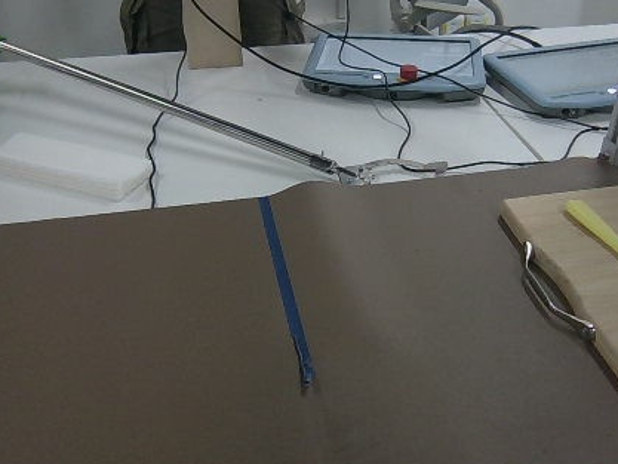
- How far back from the lens is point [55, 272] (centimetres)?
- 58.5 centimetres
- Need the farther of point [137, 395] and point [74, 172] from the camera.
- point [74, 172]
- How far off is point [194, 371] from whoever took this picture (centimetres)?
- 49.0 centimetres
